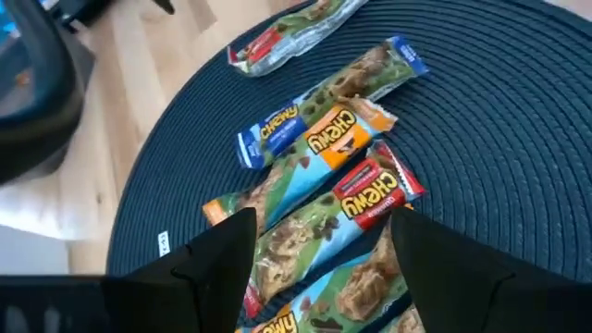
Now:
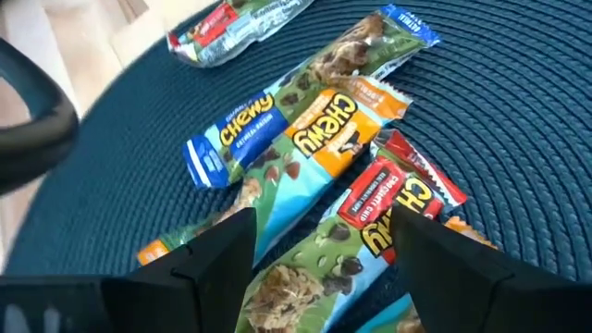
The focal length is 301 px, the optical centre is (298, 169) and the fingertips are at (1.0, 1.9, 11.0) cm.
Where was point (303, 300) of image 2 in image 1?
[301, 240]
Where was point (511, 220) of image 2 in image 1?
[452, 210]
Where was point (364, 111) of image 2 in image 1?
[361, 124]
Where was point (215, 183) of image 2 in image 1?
[255, 165]
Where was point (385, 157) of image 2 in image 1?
[370, 157]
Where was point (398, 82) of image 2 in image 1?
[393, 99]
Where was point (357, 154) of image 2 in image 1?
[352, 154]
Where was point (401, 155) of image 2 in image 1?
[382, 157]
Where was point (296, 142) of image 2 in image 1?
[309, 143]
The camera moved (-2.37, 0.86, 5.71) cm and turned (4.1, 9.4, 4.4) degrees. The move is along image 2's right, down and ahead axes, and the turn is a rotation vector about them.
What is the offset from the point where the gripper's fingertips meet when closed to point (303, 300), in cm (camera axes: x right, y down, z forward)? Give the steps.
Match in image 1: (301, 240)
Lens distortion: small
With the camera's turn undone = (301, 240) rotated by (-4.1, -9.4, -4.4) degrees = (257, 266)
Parallax in x = 257 - 303 = -46 px
Pixels from centre = 257 - 298 = -41 px
Depth = (focal length * move right - pixels from centre * move ahead) / parallax = (301 * (-2.37) - (-41) * 5.71) / (-46) = (-713.37 - (-234.11)) / (-46) = -479.26 / (-46) = 10.4 cm
Right of the camera = (x - centre x) * depth / focal length = (303 - 298) * 10.4 / 301 = 0.2 cm
Down from the camera = (y - centre y) * depth / focal length = (300 - 169) * 10.4 / 301 = 4.5 cm
From the fingertips = (right, down, depth) - fingertips = (0.2, 4.5, 10.4) - (1.0, 1.9, 11.0) = (-0.8, 2.6, -0.6) cm
Between the fingers? no
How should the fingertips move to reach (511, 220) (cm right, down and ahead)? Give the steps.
Match in image 1: (452, 210)
Lens distortion: small
With the camera's turn undone = (452, 210) rotated by (-4.1, -9.4, -4.4) degrees = (399, 219)
Parallax in x = 399 - 511 = -112 px
Pixels from centre = 399 - 298 = 101 px
Depth = (focal length * move right - pixels from centre * move ahead) / parallax = (301 * (-2.37) - 101 * 5.71) / (-112) = (-713.37 - 576.71) / (-112) = -1290.08 / (-112) = 11.5 cm
Right of the camera ~ 8.3 cm
Down from the camera ~ 2.0 cm
From the fingertips = (right, down, depth) - fingertips = (8.3, 2.0, 11.5) - (1.0, 1.9, 11.0) = (7.3, 0.1, 0.5) cm
Between the fingers? no
